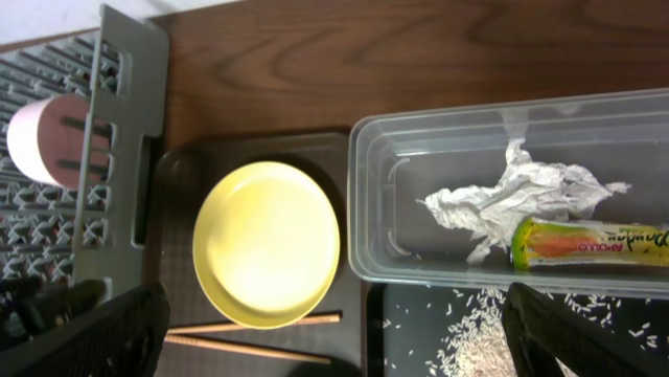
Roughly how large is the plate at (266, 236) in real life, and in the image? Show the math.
Actual size ≈ 18.7 cm
Edge pixels: (266, 161), (266, 328)
Size in pixels = 328 - 161 = 167 px
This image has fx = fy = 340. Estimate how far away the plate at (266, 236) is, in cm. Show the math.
Depth = focal length × actual size / size in pixels = 340 × 18.7 / 167 = 38.1 cm
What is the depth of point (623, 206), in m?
0.298
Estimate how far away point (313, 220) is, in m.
0.388
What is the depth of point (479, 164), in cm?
33.9
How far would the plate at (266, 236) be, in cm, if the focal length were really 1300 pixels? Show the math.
Depth = focal length × actual size / size in pixels = 1300 × 18.7 / 167 = 145.6 cm
